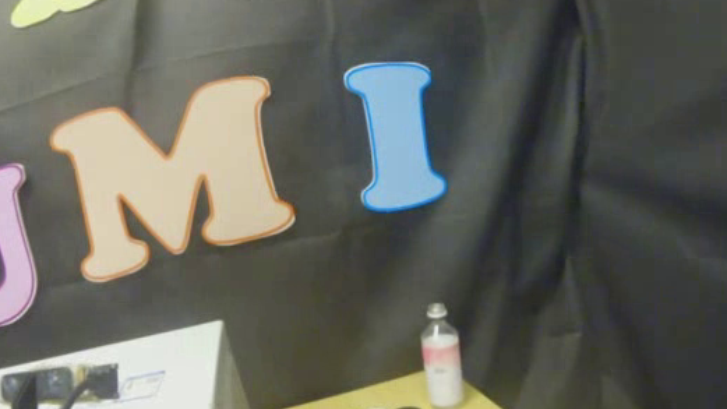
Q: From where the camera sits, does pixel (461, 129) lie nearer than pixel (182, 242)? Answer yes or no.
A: no
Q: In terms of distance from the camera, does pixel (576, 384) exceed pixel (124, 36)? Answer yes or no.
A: yes
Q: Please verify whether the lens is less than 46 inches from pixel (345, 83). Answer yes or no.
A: yes
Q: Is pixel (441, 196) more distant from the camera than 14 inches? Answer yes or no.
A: yes
